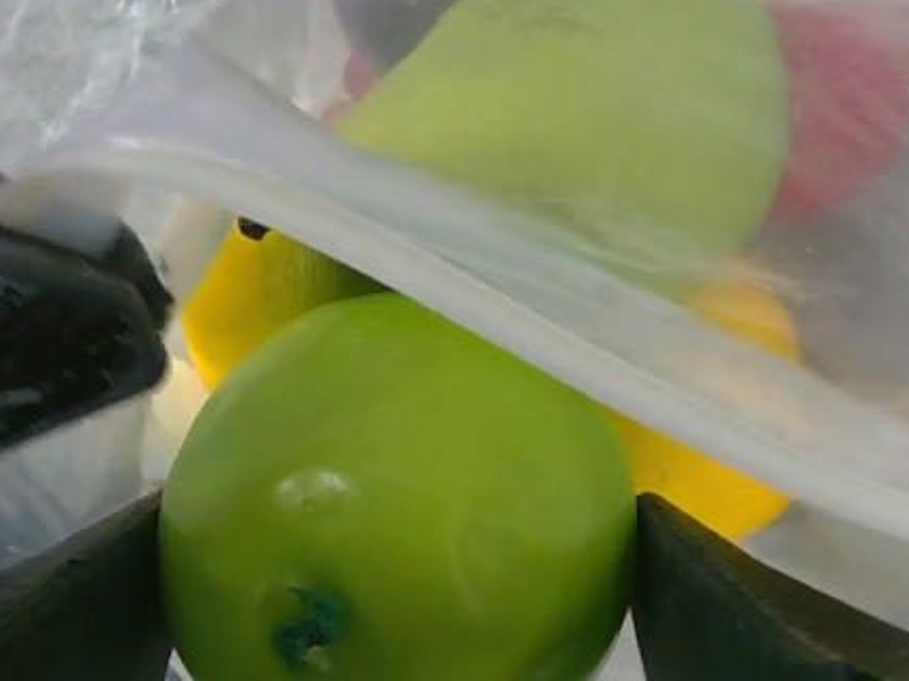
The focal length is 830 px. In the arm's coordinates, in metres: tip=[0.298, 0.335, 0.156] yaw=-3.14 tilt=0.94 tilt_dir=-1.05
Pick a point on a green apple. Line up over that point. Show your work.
Green apple: pixel (397, 515)
Where the gripper would land: (403, 509)
Gap right in the picture: about 0.026 m
Gap up in the picture: about 0.009 m
Picture right, in the arm's axes = (cos(yaw), sin(yaw)) = (cos(-3.14), sin(-3.14)) = (-1.000, -0.002)
Picture up, in the arm's axes = (-sin(yaw), cos(yaw)) = (0.002, -1.000)
Move = gap right * picture right + gap up * picture up = 0.026 * (-1.000, -0.002) + 0.009 * (0.002, -1.000) = (-0.026, -0.009) m
New position = tip + move = (0.298, 0.335) + (-0.026, -0.009) = (0.272, 0.326) m
Distance to move = sqrt((-0.026)^2 + (-0.009)^2) = 0.028 m
Lined up before moving (within 0.02 m)? 0.028 >= 0.02, so no
